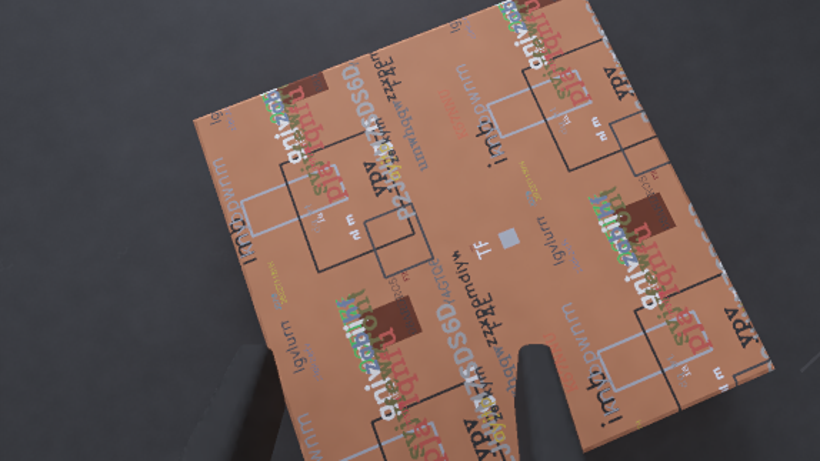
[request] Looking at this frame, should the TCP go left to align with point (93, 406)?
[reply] yes
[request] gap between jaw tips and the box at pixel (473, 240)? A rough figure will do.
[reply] 3 cm
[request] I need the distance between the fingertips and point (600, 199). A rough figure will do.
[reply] 5 cm
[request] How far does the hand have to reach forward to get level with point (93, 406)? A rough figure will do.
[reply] 2 cm
